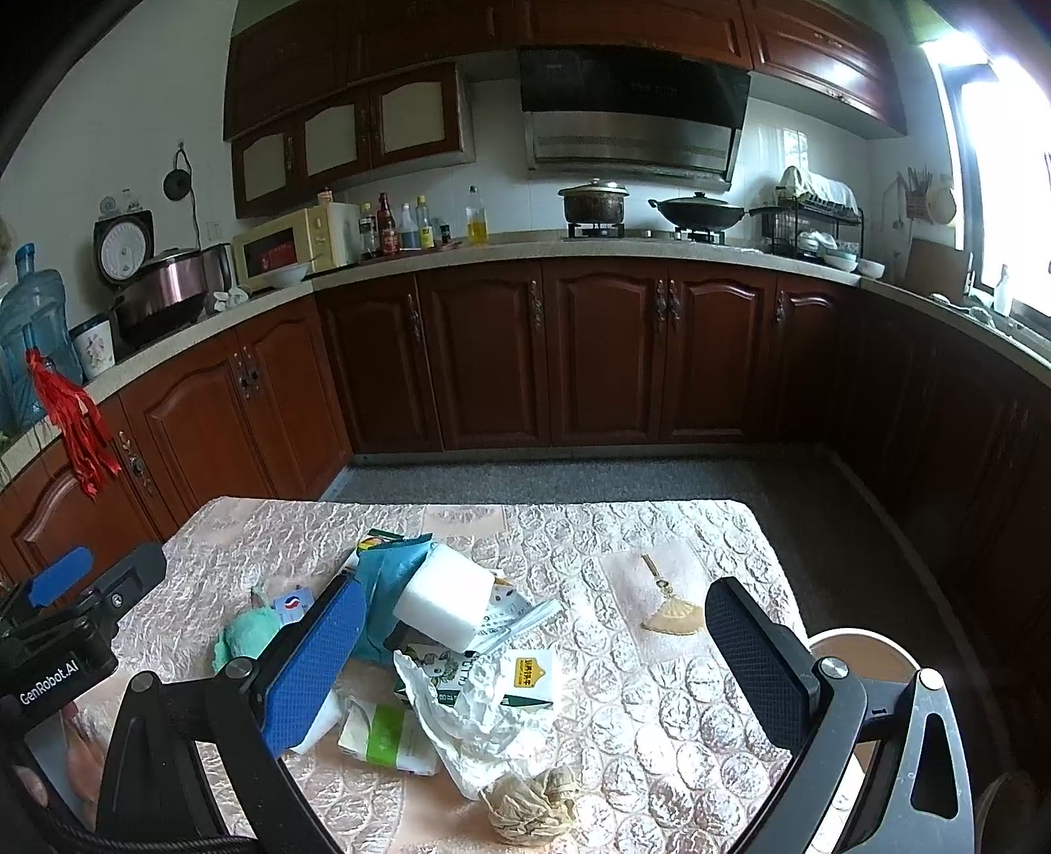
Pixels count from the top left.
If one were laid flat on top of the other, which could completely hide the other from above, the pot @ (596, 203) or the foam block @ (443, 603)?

The pot.

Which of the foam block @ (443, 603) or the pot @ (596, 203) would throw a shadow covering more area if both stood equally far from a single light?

The pot.

